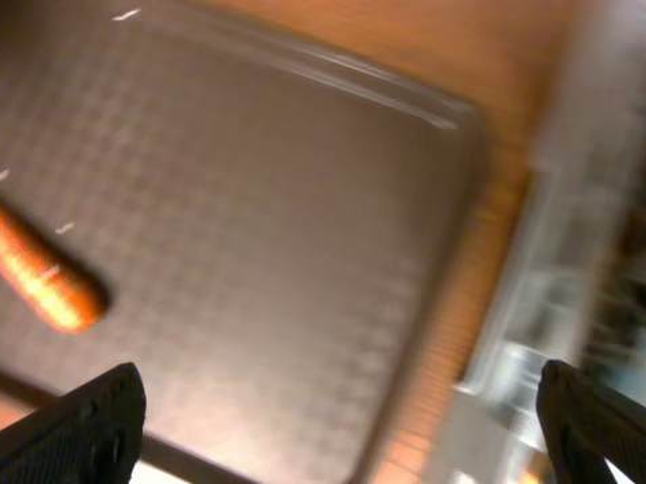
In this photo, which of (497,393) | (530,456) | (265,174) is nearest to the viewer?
(530,456)

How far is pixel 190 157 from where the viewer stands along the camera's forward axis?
1.019 feet

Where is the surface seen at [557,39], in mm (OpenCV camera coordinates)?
(167, -144, 303)

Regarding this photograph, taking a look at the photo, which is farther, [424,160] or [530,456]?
[424,160]

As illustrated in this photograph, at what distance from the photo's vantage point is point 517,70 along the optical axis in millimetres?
302

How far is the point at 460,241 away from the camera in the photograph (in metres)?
0.29

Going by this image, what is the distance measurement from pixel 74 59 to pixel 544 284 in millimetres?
353

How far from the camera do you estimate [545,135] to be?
29.6 centimetres

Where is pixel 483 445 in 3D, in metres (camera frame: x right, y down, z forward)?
(0.080, 0.101, 0.213)

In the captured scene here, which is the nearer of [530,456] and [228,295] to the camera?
[530,456]

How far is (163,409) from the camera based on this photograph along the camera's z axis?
0.29 metres

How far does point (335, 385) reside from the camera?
11.27 inches

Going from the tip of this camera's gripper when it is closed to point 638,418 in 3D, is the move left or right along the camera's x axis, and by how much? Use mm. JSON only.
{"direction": "right", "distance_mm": 48}

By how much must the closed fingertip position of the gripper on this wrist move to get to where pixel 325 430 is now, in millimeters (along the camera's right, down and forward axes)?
(0, 88, 188)

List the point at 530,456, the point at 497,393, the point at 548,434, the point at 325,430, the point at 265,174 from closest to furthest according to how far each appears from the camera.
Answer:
the point at 548,434
the point at 530,456
the point at 497,393
the point at 325,430
the point at 265,174

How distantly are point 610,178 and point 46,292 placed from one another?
0.34m

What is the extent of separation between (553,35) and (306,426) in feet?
1.05

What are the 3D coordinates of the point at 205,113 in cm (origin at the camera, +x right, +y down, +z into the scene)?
(-8.4, -9.2, 31.4)

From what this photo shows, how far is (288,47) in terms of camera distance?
314 millimetres

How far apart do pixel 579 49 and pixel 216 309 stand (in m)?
0.31

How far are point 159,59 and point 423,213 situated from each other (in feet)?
0.73

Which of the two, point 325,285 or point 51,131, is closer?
point 325,285

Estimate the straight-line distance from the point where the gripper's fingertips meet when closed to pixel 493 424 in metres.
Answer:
0.15

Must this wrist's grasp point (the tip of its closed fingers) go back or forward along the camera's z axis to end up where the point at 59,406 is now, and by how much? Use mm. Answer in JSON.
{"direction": "back", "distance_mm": 22}

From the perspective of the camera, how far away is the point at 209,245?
302mm

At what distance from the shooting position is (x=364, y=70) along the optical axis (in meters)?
0.31

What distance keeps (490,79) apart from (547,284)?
15.8 cm
